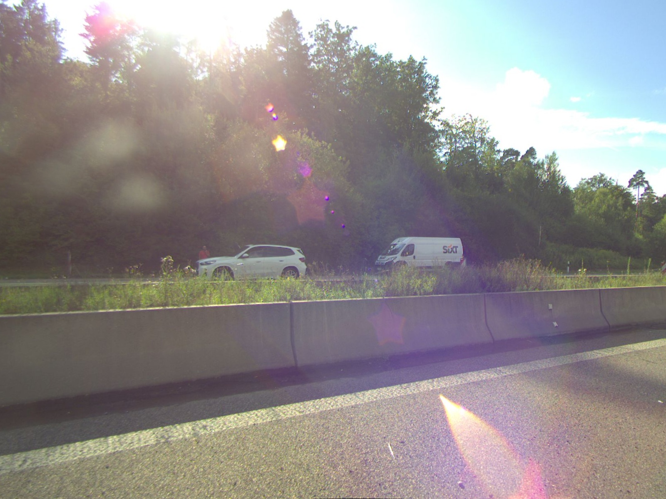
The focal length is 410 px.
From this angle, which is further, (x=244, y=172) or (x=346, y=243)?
(x=346, y=243)

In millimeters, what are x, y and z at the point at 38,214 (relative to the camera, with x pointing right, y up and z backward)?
(-15392, 1744, -22691)

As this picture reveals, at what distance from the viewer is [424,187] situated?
112ft

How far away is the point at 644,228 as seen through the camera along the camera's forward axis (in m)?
56.7

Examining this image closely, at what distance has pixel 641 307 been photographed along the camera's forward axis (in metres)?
9.23

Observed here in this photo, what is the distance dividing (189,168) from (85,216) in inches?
246

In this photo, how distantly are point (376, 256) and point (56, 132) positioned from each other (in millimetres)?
19296

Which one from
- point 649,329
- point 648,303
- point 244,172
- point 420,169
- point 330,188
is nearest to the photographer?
point 649,329

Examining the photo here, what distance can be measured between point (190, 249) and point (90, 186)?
6.17 meters

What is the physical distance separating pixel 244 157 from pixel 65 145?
956 cm

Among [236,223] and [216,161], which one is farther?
[236,223]

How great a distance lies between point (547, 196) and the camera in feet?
220

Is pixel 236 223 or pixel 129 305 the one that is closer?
pixel 129 305

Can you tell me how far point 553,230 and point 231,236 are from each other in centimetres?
4172

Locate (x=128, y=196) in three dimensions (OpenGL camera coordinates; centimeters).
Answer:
(-1193, 299, -2497)

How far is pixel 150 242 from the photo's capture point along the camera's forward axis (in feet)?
80.4

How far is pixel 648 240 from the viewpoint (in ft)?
180

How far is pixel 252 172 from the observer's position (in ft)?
85.1

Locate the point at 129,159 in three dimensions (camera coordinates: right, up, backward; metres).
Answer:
(-13.40, 5.74, -28.19)

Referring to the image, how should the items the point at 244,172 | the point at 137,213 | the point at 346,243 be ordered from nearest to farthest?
the point at 137,213 → the point at 244,172 → the point at 346,243

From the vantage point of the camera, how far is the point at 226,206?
25689mm

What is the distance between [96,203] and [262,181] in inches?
374

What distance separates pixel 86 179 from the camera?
23932 mm
